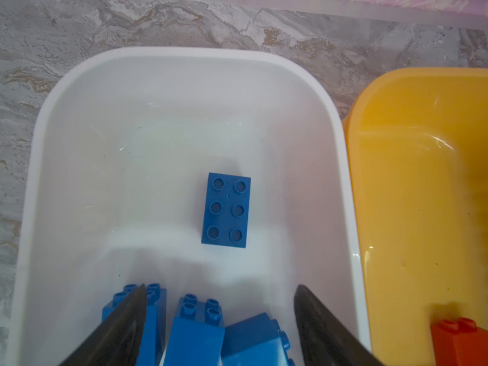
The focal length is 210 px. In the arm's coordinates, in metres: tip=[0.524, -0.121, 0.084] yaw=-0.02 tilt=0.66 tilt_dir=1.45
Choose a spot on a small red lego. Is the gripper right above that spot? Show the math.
Small red lego: at (461, 342)
Spot straight below the gripper: (211, 267)
Error right in the image ≈ 0.181 m
Error up in the image ≈ -0.047 m
Image right, in the arm's axes = (cos(yaw), sin(yaw)) = (cos(-0.02), sin(-0.02)) = (1.000, -0.020)
Image up, in the arm's axes = (-sin(yaw), cos(yaw)) = (0.020, 1.000)
Move = error right * image right + error up * image up = 0.181 * (1.000, -0.020) + (-0.047) * (0.020, 1.000) = (0.180, -0.051) m
Goal = tip + move = (0.524, -0.121) + (0.180, -0.051) = (0.704, -0.172) m
Distance to move = sqrt(0.180^2 + (-0.051)^2) = 0.187 m
Lined up (within 0.02 m)? 0.187 >= 0.02, so no
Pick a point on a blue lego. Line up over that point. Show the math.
Blue lego: at (227, 188)
Spot straight below the gripper: (211, 267)
Error right in the image ≈ 0.011 m
Error up in the image ≈ 0.054 m
Image right, in the arm's axes = (cos(yaw), sin(yaw)) = (cos(-0.02), sin(-0.02)) = (1.000, -0.020)
Image up, in the arm's axes = (-sin(yaw), cos(yaw)) = (0.020, 1.000)
Move = error right * image right + error up * image up = 0.011 * (1.000, -0.020) + 0.054 * (0.020, 1.000) = (0.012, 0.054) m
Goal = tip + move = (0.524, -0.121) + (0.012, 0.054) = (0.536, -0.067) m
Distance to move = sqrt(0.012^2 + 0.054^2) = 0.055 m
Already lined up (within 0.02 m)? 0.055 >= 0.02, so no
